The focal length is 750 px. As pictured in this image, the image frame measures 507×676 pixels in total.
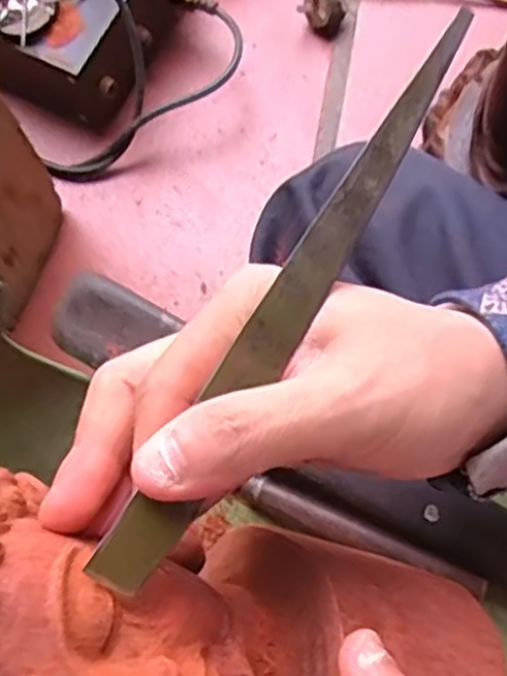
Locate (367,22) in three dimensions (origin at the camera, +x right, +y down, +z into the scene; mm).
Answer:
(105, -286, 719)

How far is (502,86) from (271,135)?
1.009 ft

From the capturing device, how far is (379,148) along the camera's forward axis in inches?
8.61

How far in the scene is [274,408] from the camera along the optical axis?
0.18 metres

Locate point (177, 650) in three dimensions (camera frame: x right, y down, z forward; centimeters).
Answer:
(-2.0, 8.3, 19.2)

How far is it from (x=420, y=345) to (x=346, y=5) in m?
0.61

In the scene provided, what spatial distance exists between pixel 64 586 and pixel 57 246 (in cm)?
53.4

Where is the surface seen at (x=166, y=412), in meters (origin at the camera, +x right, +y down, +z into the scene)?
(-0.022, 0.020, 0.194)

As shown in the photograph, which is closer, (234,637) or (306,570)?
(234,637)

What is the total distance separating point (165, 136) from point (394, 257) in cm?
35.9

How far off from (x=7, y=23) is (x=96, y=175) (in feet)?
0.43

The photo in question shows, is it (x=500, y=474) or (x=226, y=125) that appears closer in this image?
(x=500, y=474)

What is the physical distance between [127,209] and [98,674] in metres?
0.55

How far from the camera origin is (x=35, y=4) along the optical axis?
2.085ft

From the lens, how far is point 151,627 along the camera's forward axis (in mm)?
190

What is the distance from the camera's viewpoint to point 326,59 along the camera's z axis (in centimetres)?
71.2

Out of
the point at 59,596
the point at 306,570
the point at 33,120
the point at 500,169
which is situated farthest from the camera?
the point at 33,120

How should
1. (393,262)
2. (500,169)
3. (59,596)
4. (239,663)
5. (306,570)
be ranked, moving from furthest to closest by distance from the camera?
(500,169), (393,262), (306,570), (239,663), (59,596)

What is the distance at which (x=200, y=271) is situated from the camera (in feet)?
2.16

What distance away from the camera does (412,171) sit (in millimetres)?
420

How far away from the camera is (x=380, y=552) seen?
0.31 meters

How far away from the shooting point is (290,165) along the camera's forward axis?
690 millimetres

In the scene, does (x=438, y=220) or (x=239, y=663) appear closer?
(x=239, y=663)
